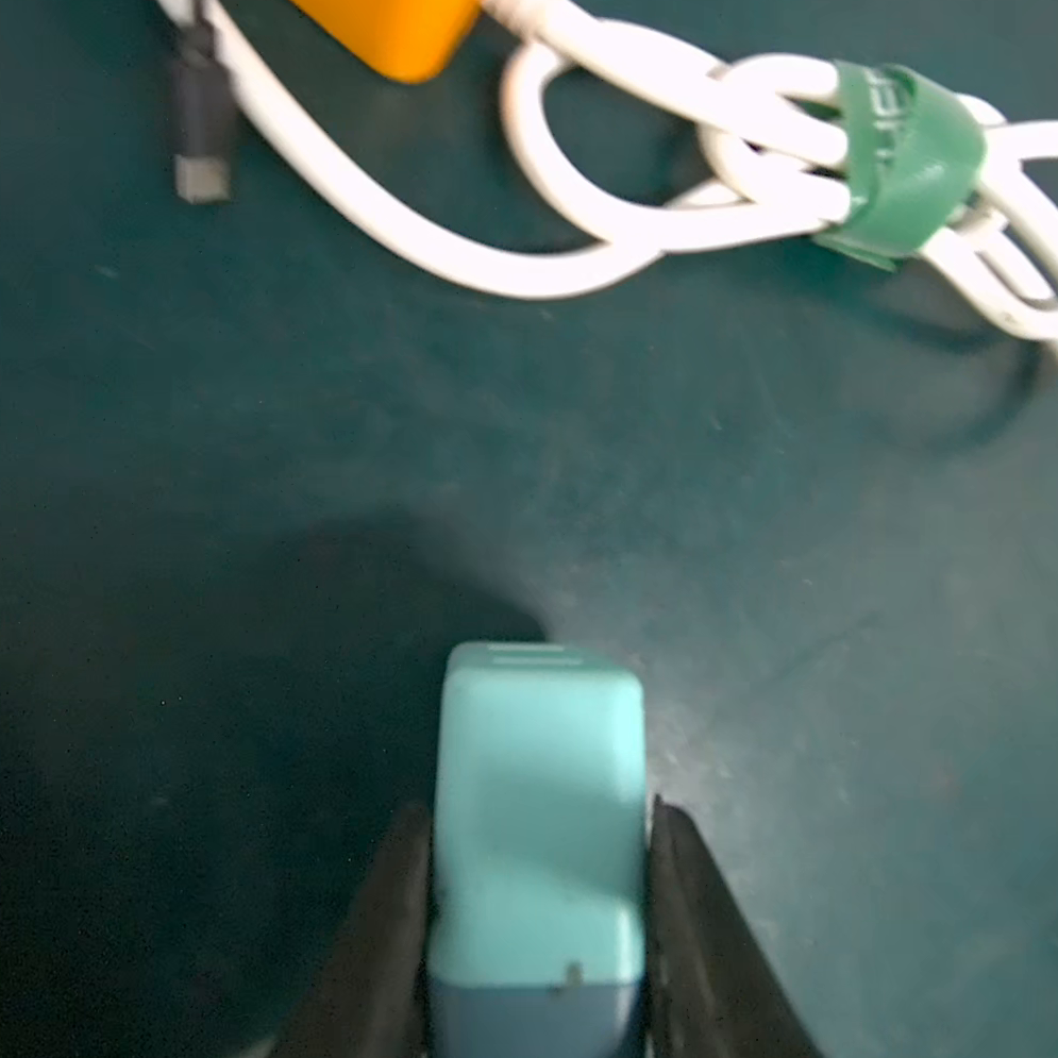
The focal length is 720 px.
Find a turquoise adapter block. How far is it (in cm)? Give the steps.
Pixel: (535, 950)
Endpoints: (434, 874), (644, 876)
Apparent size = sqrt((644 - 434)^2 + (876 - 874)^2) = 210 px
True size ≈ 2.3 cm
Depth = focal length * true size / apparent size = 720 * 2.3 / 210 = 7.9 cm
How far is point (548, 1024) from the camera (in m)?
0.072
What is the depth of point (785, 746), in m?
0.147
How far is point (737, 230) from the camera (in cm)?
14.1
